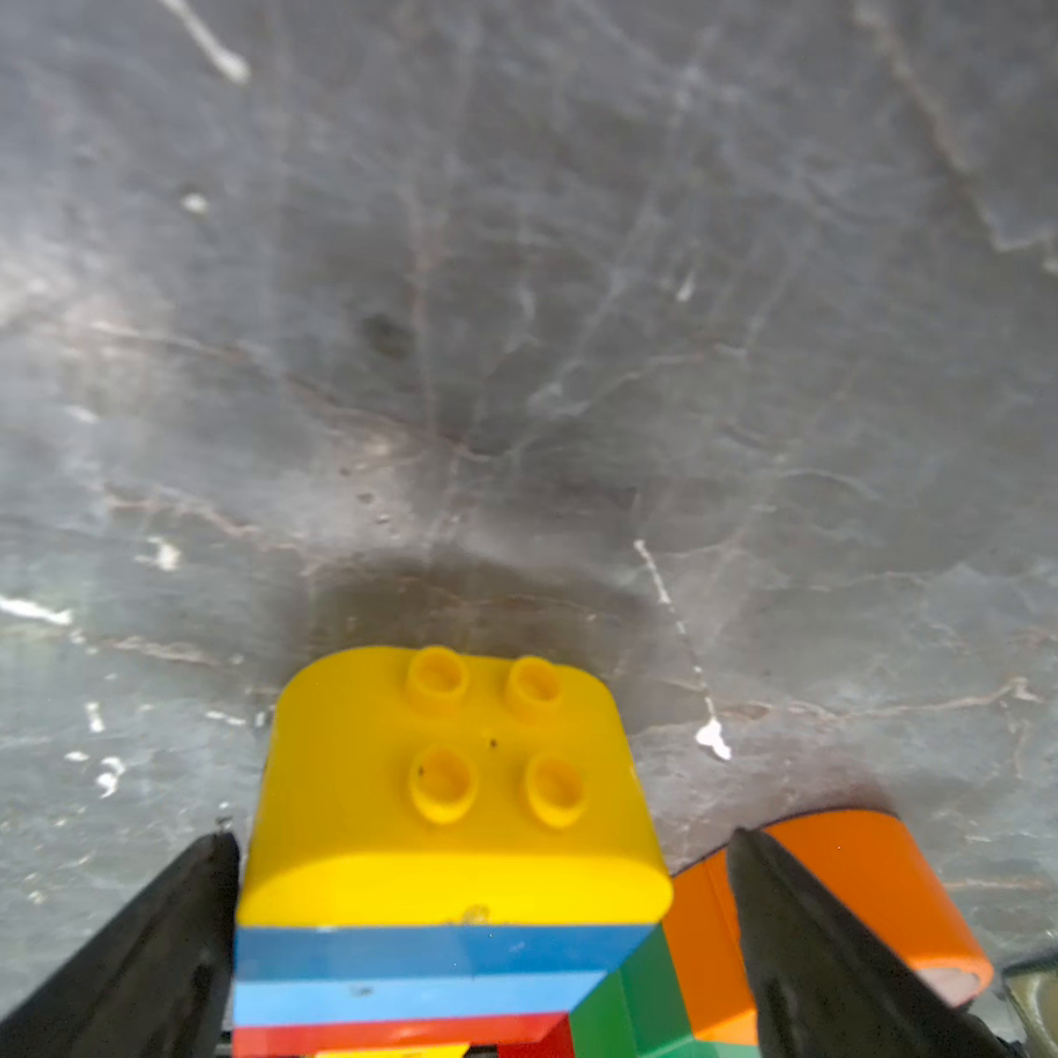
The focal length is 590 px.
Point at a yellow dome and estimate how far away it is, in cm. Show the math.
Position in the image: (449, 779)
Opposite edges: (263, 788), (638, 784)
Apparent size = sqrt((638 - 263)^2 + (788 - 784)^2) = 375 px
Actual size: about 5.5 cm
Distance from the camera = focal length * actual size / apparent size = 590 * 5.5 / 375 = 8.7 cm
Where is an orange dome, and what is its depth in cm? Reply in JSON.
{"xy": [869, 879], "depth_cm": 13.9}
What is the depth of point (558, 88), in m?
0.055
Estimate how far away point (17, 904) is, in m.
0.135
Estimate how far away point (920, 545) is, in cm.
9.7
